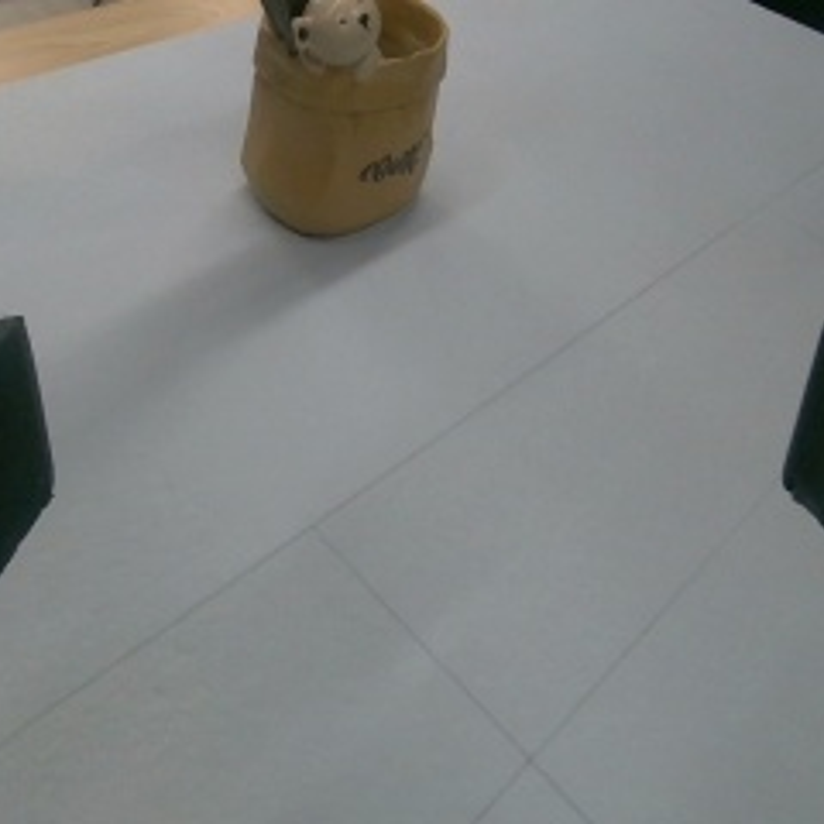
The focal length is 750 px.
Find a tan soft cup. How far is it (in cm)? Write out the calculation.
Position in the image: (338, 135)
Edge pixels: (252, 103), (429, 126)
Size in pixels = √((429 − 252)² + (126 − 103)²) = 178 px
Physical size ≈ 7.4 cm
Distance = focal length × physical size / size in pixels = 750 × 7.4 / 178 = 31.2 cm
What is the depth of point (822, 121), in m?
0.455
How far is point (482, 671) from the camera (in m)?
0.214
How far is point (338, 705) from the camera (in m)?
0.203
